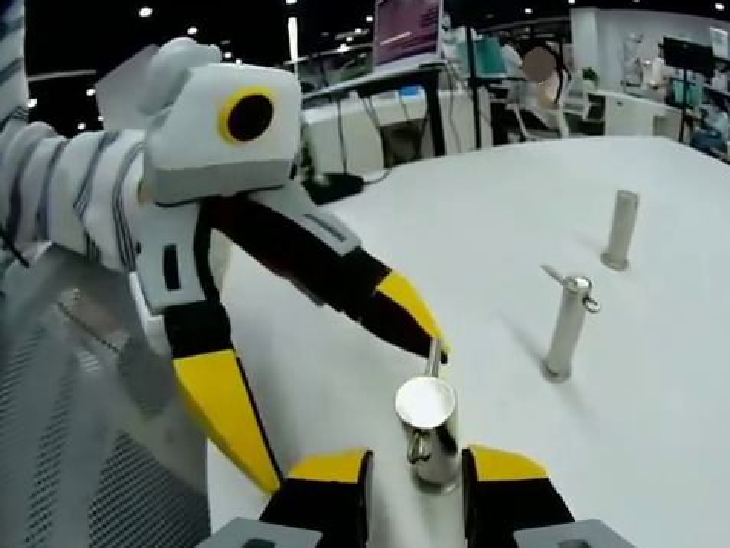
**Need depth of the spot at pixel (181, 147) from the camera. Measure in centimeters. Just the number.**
11.2

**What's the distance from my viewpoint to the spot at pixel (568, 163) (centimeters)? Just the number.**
43.2

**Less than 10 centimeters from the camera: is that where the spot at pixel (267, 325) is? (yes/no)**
No.

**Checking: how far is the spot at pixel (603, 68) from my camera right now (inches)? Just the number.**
127.0

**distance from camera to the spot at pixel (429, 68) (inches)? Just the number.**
20.3

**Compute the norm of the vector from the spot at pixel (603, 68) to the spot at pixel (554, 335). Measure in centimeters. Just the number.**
569.7

